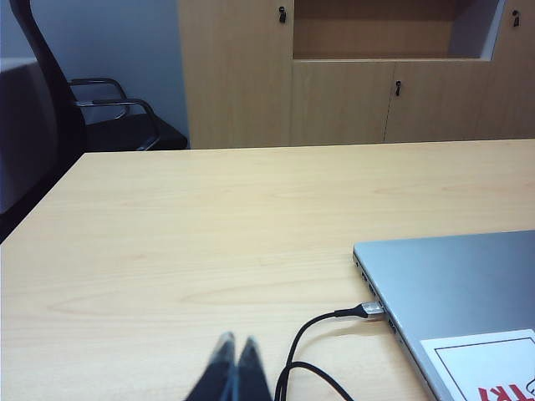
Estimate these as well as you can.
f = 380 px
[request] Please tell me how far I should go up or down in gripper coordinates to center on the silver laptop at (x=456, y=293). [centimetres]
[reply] 15 centimetres down
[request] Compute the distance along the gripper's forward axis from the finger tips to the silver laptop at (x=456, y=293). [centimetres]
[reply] approximately 18 centimetres
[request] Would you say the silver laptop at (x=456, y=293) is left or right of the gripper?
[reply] right
